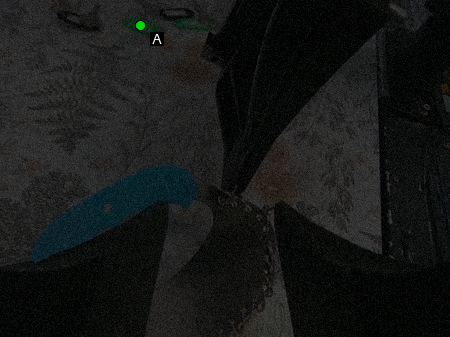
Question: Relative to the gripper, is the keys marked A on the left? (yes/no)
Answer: yes

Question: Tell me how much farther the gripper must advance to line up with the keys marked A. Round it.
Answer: 28 cm

